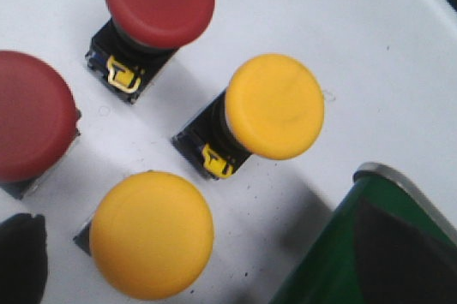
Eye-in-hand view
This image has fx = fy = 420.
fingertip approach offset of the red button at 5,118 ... 0.02 metres.
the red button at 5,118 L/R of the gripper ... Left.
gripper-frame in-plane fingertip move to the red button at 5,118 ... Left 0.05 metres, then up 0.04 metres.
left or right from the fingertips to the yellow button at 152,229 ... Left.
